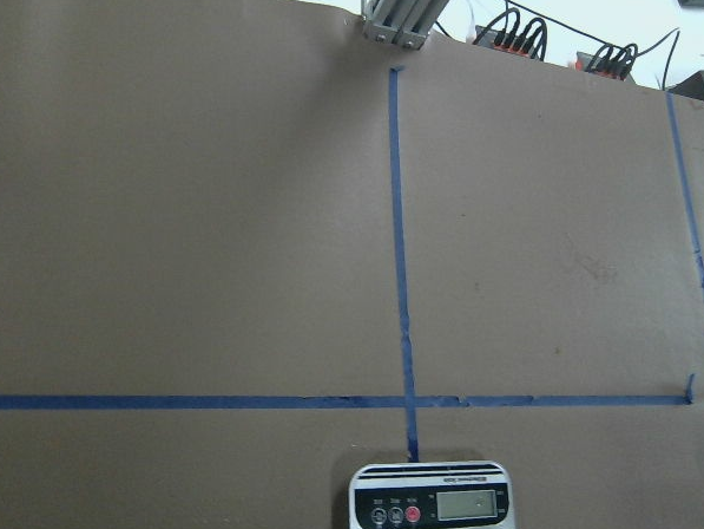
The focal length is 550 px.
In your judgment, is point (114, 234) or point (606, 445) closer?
point (114, 234)

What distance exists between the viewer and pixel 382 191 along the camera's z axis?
54.6cm

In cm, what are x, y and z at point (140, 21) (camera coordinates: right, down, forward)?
(-19.7, -22.6, 51.5)

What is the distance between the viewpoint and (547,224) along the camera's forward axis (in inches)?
23.61

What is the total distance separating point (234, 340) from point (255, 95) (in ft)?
0.778

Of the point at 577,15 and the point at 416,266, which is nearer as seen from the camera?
the point at 416,266

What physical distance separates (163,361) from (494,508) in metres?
0.304

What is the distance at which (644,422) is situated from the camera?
1.868ft

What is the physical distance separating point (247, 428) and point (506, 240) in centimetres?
32.2

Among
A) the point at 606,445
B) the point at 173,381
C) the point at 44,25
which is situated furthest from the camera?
the point at 606,445

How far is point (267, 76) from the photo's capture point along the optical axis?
54.1 cm

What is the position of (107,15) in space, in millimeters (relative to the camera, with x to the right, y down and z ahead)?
(-224, -228, 506)

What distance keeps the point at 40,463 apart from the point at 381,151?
1.298 feet

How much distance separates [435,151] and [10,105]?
0.392 meters

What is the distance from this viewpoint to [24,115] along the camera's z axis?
460 mm

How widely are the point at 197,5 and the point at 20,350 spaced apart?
13.93 inches

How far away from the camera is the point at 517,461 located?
1.679 feet

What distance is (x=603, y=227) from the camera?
2.050 feet

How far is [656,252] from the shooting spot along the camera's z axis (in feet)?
2.101

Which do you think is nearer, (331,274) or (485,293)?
(331,274)

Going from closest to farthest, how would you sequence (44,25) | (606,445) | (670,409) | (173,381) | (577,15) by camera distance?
(173,381) < (44,25) < (606,445) < (670,409) < (577,15)

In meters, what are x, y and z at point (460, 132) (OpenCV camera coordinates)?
(0.118, -0.143, 0.596)

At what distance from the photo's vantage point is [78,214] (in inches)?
17.78
